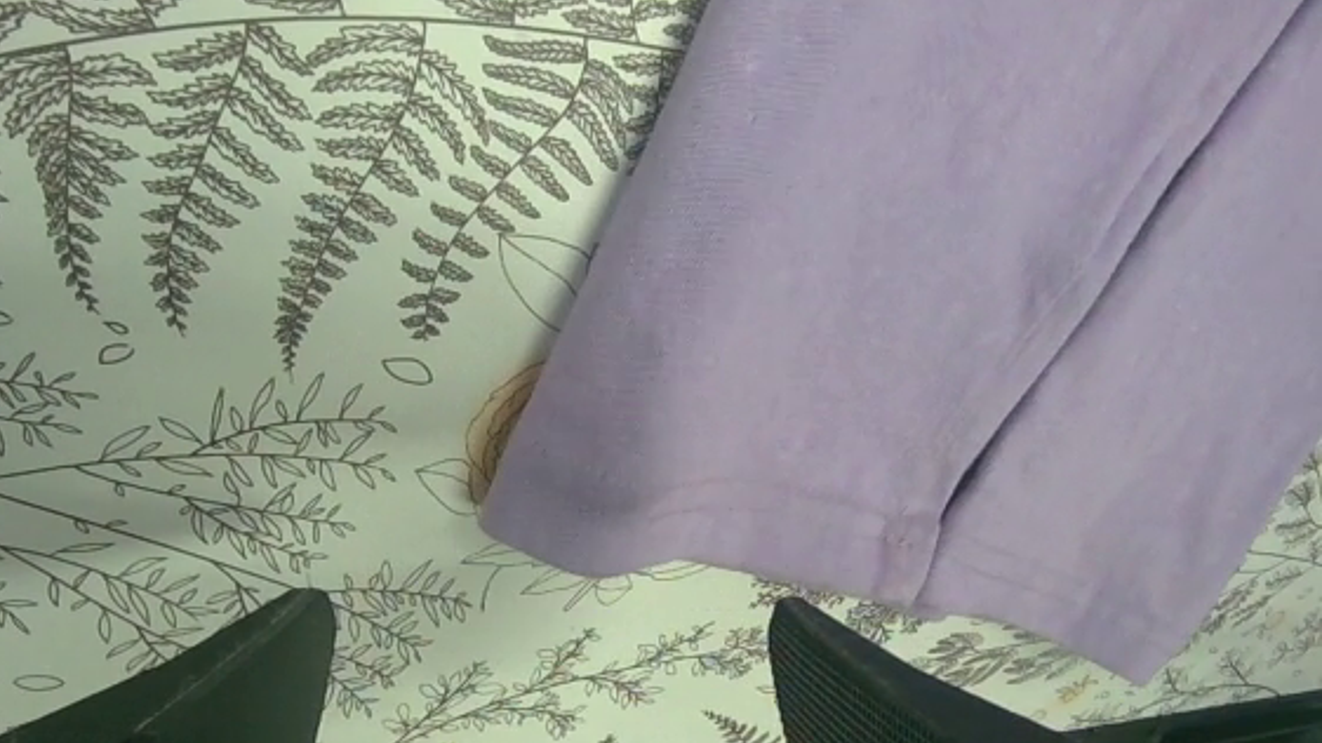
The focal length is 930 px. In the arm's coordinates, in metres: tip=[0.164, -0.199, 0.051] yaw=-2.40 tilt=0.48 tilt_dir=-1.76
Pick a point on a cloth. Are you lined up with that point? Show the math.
Cloth: at (923, 137)
Spot straight below the gripper: (488, 526)
Error right in the picture ≈ 0.087 m
Error up in the picture ≈ 0.060 m
Picture right, in the arm's axes = (cos(yaw), sin(yaw)) = (cos(-2.40), sin(-2.40)) = (-0.737, -0.675)
Picture up, in the arm's axes = (-sin(yaw), cos(yaw)) = (0.675, -0.737)
Move = error right × picture right + error up × picture up = 0.087 × (-0.737, -0.675) + 0.060 × (0.675, -0.737) = (-0.024, -0.103) m
Goal = tip + move = (0.164, -0.199) + (-0.024, -0.103) = (0.140, -0.302) m
Distance to move = √((-0.024)² + (-0.103)²) = 0.106 m
Lined up (within 0.02 m)? 0.106 ≥ 0.02, so no
